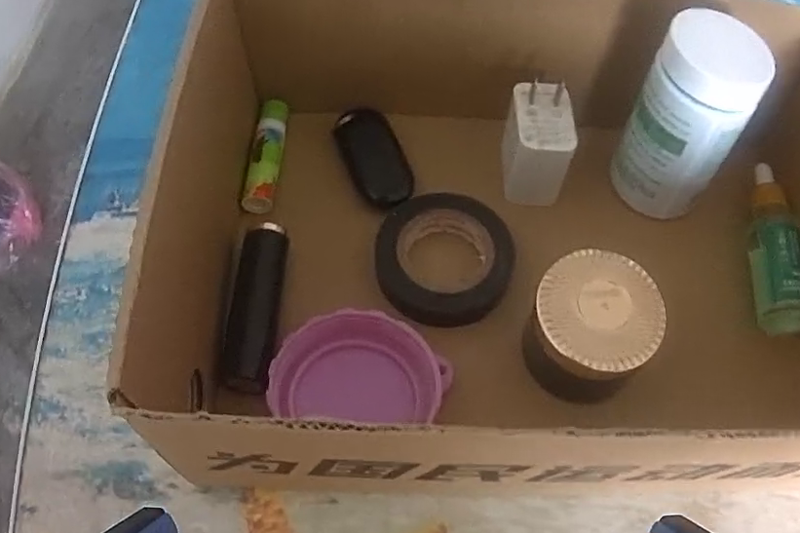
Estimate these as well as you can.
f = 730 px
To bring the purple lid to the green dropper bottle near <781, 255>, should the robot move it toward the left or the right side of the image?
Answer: right
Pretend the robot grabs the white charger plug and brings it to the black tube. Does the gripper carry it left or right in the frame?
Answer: left
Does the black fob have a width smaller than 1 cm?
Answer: No.
